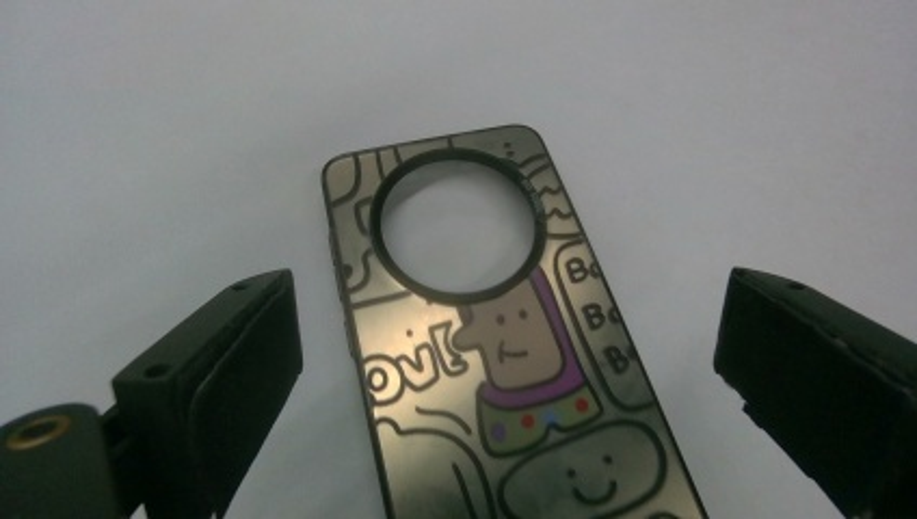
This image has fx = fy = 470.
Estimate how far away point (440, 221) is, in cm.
16.7
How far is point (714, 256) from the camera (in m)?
0.169
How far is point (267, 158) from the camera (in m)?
0.172
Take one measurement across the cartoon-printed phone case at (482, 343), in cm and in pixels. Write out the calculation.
Physical size ≈ 7.9 cm
Endpoints: (360, 371), (620, 313)
Size in pixels = √((620 - 360)² + (371 - 313)²) = 266 px
